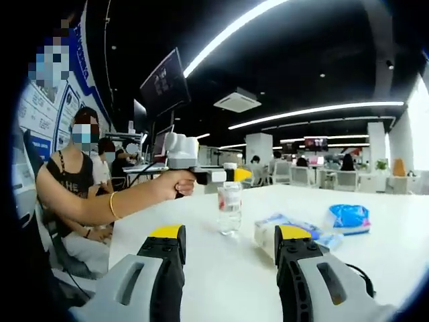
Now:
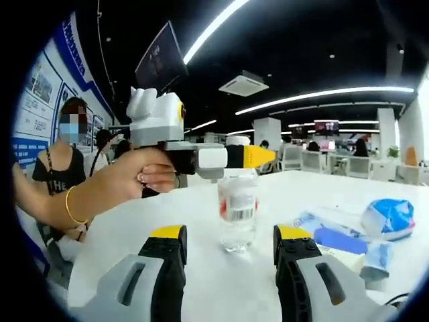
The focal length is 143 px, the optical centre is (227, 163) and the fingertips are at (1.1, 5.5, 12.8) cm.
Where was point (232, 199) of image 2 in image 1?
[227, 199]
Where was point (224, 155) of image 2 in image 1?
[224, 175]
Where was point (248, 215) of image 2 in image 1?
[236, 208]
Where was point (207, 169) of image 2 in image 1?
[214, 181]
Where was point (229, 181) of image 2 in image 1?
[225, 188]
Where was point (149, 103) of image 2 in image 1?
[182, 143]
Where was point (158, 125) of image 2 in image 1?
[188, 157]
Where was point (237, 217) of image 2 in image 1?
[229, 210]
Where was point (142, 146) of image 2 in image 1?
[177, 168]
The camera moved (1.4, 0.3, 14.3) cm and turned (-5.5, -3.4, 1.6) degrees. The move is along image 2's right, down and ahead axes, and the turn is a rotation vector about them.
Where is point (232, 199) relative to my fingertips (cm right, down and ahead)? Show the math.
In image 1: (227, 199)
Lens distortion: small
Corrected for the turn = (227, 199) rotated by (5.5, 3.4, -1.6) degrees = (236, 185)
Parallax in y = 185 - 199 = -14 px
Pixels from centre = 185 - 163 = 22 px
Depth = (focal length × move down - pixels from centre × move ahead) / parallax = (143 × 0.3 - 22 × 14.3) / (-14) = (42.9 - 314.6) / (-14) = -271.7 / (-14) = 19.4 cm
Right of the camera ≈ 0.8 cm
Down from the camera ≈ 5.0 cm
From the fingertips = (right, down, depth) - fingertips = (0.8, 5.0, 19.4) - (1.1, 5.5, 12.8) = (-0.3, -0.5, 6.6) cm
Between the fingers? no
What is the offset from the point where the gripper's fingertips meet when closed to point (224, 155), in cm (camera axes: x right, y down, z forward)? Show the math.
In image 1: (224, 175)
Lens distortion: small
Corrected for the turn = (224, 175) rotated by (5.5, 3.4, -1.6) degrees = (233, 161)
Parallax in x = 233 - 224 = 9 px, too small to triangulate
Depth by eye ≈ 14.9 cm
Right of the camera = (x - centre x) × depth / focal length = (224 - 227) × 14.9 / 143 = -0.3 cm
Down from the camera = (y - centre y) × depth / focal length = (155 - 163) × 14.9 / 143 = -0.8 cm
From the fingertips = (right, down, depth) - fingertips = (-0.3, -0.8, 14.9) - (1.1, 5.5, 12.8) = (-1.4, -6.3, 2.1) cm
Between the fingers? no
